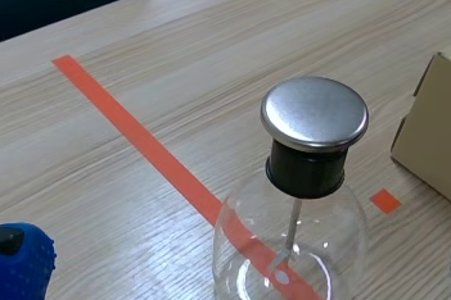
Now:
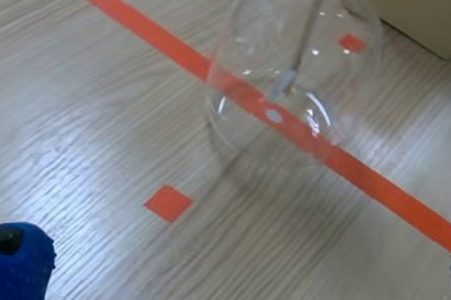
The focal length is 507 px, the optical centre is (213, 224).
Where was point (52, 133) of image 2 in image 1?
[80, 279]
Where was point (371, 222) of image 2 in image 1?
out of view
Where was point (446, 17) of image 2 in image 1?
out of view
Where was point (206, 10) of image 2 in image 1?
[245, 165]
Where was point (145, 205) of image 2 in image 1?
out of view
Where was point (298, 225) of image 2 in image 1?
out of view
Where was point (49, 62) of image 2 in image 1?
[95, 211]
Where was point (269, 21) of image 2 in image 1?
[250, 217]
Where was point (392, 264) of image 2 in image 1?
out of view
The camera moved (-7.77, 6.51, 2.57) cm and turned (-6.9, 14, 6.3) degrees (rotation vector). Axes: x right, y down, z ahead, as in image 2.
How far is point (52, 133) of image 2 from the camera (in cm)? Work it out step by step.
Match in image 1: (80, 279)
Lens distortion: small
With the camera's turn undone = (80, 279) rotated by (6.9, -14, -6.3) degrees = (-58, 243)
Disparity in x = -58 − 52 = -110 px
Pixels from centre = -58 − 213 = -271 px
Depth = (focal length × move right − pixels from centre × move ahead) ÷ disparity = (507 × (-7.77) − (-271) × 2.57) ÷ (-110) = (-3939.39 − (-696.47)) ÷ (-110) = -3242.92 ÷ (-110) = 29.5 cm
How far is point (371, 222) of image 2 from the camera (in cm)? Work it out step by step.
Match in image 1: out of view, so can't triangulate
Depth ≈ 30.1 cm
